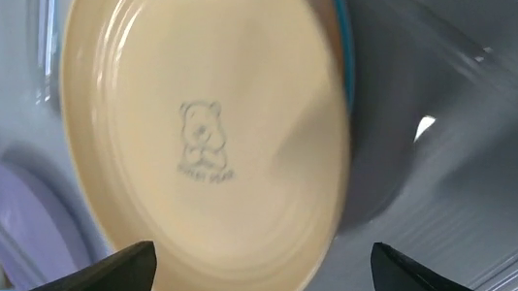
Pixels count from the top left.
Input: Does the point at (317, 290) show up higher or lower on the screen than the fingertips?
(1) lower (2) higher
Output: 1
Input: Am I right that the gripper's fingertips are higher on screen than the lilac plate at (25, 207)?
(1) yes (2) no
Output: 2
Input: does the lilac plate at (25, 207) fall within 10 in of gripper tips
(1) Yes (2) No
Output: 2
